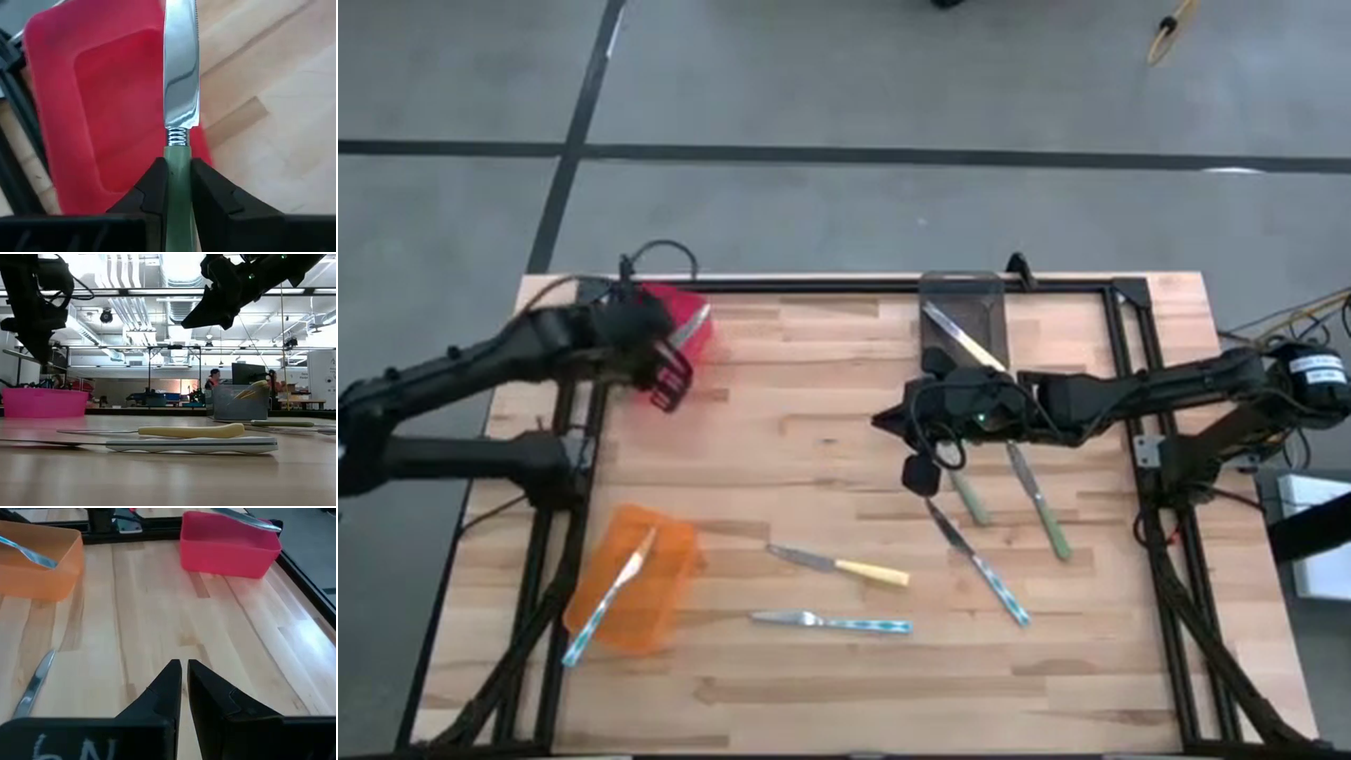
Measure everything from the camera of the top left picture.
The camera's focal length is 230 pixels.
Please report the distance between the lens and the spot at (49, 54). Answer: 22.2 cm
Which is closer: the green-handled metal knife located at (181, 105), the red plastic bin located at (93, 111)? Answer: the green-handled metal knife
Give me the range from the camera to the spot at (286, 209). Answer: 22.3 cm
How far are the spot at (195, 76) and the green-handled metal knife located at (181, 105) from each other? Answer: 1.6 cm
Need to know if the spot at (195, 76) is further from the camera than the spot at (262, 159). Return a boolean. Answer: false
